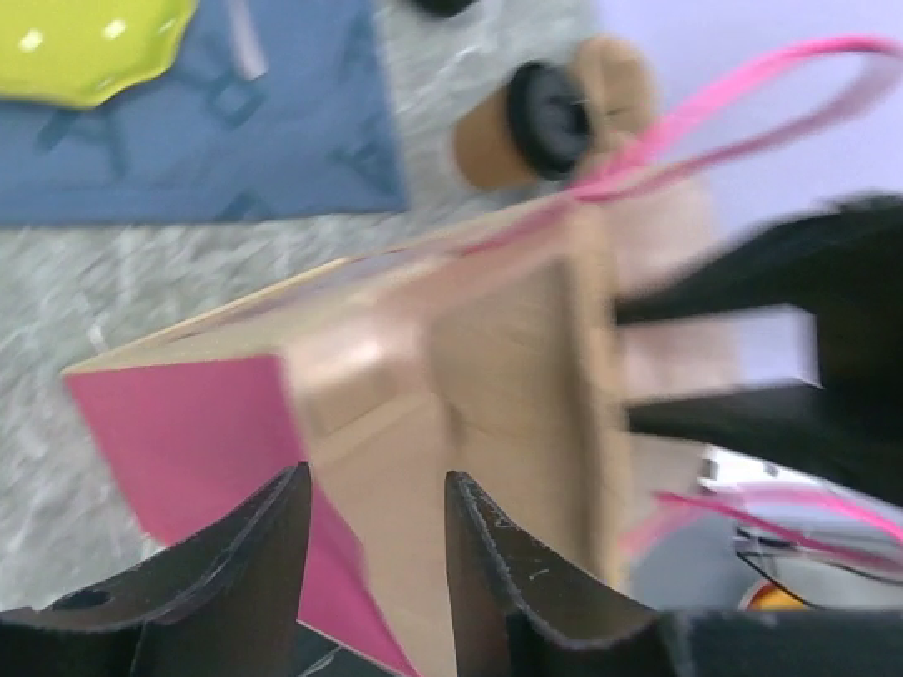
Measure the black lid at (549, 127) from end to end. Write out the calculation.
Physical size ~ 8.5 cm
Endpoints: (533, 62), (562, 177)
Size in the image = sqrt((562 - 533)**2 + (177 - 62)**2) = 119 px
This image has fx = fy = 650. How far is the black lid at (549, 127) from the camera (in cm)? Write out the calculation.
Distance from the camera = focal length * physical size / size in the image = 650 * 8.5 / 119 = 46.4 cm
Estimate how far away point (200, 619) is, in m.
0.071
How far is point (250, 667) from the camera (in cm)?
9.3
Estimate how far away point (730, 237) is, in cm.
72.5
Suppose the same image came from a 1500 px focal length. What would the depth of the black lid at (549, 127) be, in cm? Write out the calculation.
Distance from the camera = focal length * physical size / size in the image = 1500 * 8.5 / 119 = 107.1 cm
